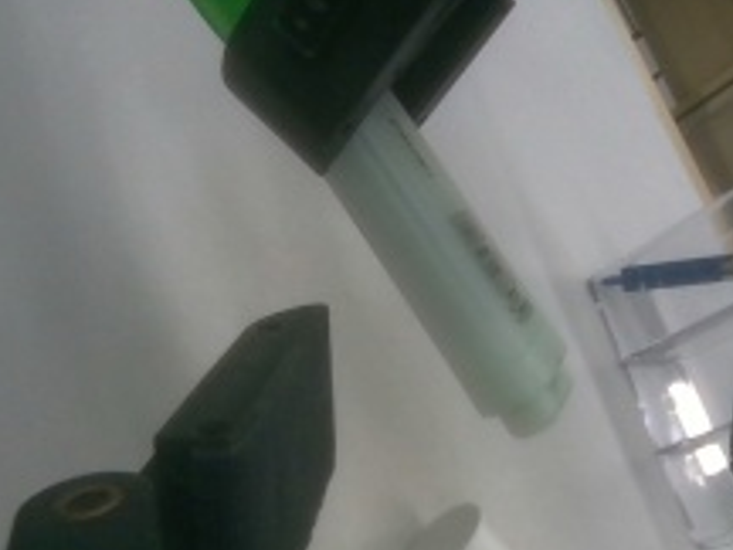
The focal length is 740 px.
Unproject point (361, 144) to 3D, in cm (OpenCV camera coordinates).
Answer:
(0.0, -2.1, 12.4)

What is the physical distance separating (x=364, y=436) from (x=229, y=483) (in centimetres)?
13.8

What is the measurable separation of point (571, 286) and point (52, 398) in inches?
8.65

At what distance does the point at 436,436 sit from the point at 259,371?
0.147 m

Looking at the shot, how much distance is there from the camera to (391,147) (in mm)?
125

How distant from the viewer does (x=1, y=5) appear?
201mm

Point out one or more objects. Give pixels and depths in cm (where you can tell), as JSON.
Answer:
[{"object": "highlighter", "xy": [456, 263], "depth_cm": 12.4}, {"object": "holder", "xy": [724, 392]}]

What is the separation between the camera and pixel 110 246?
0.185 meters

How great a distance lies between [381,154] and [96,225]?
0.091 meters

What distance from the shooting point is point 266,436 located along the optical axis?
75 millimetres

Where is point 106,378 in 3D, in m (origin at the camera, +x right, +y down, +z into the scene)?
(-0.056, 0.023, 0.168)

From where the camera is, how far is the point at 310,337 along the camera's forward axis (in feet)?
0.301

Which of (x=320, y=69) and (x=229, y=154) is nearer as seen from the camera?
(x=320, y=69)

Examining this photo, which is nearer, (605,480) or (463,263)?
(463,263)

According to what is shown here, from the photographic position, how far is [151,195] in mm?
200

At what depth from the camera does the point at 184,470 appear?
6.9 centimetres

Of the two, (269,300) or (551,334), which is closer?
(551,334)

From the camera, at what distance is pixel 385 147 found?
125mm
